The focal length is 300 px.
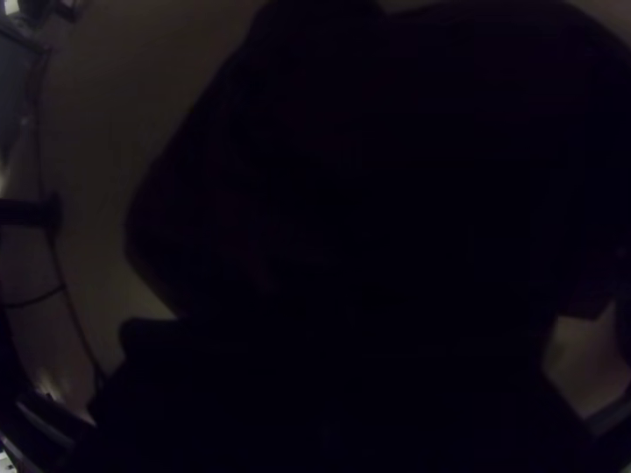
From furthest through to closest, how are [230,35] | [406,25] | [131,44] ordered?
[131,44], [230,35], [406,25]

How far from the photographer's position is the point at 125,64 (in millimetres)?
223

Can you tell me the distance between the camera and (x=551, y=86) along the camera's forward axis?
0.320ft

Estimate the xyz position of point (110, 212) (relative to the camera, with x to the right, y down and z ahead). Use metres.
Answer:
(-0.181, -0.015, 0.221)

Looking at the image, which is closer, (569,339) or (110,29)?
(569,339)

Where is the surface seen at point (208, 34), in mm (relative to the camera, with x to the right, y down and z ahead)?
(-92, -162, 195)

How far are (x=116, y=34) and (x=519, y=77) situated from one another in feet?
1.280

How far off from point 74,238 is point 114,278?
0.268 ft

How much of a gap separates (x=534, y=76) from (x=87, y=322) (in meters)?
0.405

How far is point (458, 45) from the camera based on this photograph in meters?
0.111

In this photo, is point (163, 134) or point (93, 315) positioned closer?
point (163, 134)

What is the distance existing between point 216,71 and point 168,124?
0.056 m

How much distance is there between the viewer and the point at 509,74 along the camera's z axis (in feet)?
0.341

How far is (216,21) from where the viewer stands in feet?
0.635

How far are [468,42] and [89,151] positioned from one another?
1.084 ft

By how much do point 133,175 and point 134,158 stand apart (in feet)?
0.047

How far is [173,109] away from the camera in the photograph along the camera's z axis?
20.2cm

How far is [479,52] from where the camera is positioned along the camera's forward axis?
108 mm

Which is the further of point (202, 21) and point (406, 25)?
point (202, 21)

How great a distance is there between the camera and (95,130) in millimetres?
232

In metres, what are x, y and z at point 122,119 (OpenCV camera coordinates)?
(-0.180, -0.101, 0.220)

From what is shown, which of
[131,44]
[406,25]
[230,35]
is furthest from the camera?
[131,44]

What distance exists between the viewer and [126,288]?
0.709ft
